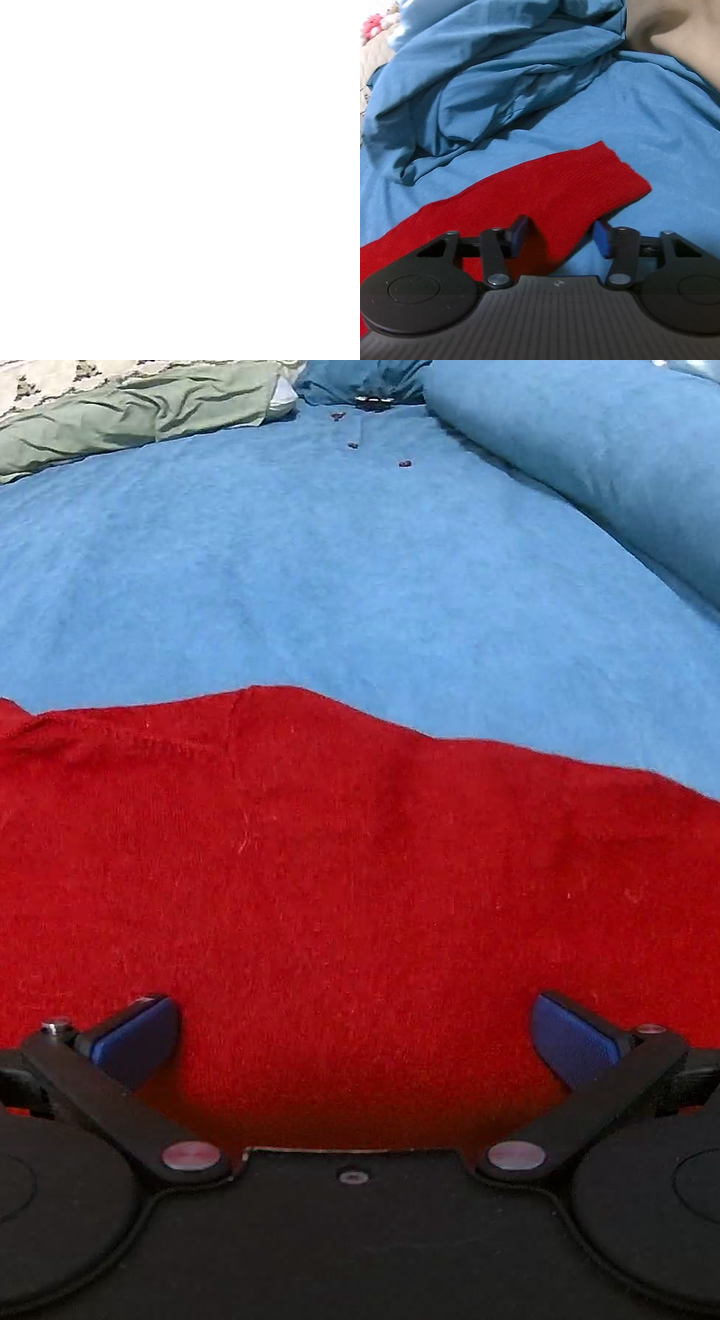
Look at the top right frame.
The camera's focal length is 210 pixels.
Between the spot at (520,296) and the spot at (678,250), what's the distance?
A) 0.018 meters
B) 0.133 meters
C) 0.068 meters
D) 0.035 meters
C) 0.068 meters
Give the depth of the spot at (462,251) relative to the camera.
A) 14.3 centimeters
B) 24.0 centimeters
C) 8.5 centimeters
C) 8.5 centimeters
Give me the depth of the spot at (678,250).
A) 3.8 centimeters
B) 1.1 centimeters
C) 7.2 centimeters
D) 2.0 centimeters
C) 7.2 centimeters
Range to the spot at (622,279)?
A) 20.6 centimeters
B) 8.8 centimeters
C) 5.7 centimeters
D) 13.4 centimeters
C) 5.7 centimeters
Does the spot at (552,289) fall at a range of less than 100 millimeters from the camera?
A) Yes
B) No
A) Yes
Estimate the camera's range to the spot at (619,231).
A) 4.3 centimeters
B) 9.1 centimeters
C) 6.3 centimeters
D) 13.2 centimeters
B) 9.1 centimeters
